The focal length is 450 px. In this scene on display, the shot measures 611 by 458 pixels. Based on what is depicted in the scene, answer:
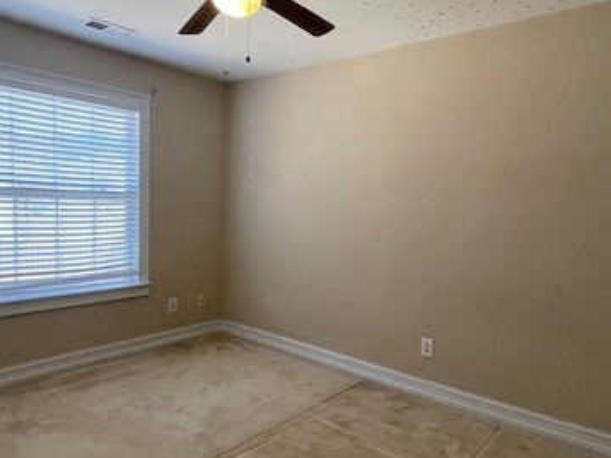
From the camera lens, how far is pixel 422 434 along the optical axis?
2513mm

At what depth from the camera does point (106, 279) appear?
143 inches

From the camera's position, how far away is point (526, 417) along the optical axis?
8.55ft

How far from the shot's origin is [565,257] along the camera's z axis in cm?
248

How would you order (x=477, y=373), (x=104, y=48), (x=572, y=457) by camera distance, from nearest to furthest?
(x=572, y=457), (x=477, y=373), (x=104, y=48)

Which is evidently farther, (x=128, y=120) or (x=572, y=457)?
(x=128, y=120)

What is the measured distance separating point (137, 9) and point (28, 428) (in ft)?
7.91

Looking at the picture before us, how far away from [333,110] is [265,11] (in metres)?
1.05

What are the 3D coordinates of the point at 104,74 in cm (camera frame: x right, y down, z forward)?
(-149, -114, 344)

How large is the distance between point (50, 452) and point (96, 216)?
1796 mm

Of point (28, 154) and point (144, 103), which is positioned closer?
point (28, 154)

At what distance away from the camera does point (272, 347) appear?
393 centimetres

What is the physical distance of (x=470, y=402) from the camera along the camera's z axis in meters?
2.82

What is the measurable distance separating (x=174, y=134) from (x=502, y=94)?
102 inches

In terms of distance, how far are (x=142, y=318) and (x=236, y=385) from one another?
3.80ft

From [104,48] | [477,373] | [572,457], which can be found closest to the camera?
[572,457]

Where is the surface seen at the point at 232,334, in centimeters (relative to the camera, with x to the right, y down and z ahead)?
(-68, 100, 428)

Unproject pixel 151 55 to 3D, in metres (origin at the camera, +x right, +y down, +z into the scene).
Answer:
(-1.18, -1.32, 3.54)

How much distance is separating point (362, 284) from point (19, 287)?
2.39 metres

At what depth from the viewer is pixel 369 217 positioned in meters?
3.32

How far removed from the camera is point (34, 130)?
3.14 meters

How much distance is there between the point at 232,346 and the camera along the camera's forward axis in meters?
3.97

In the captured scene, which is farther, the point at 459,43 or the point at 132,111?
the point at 132,111
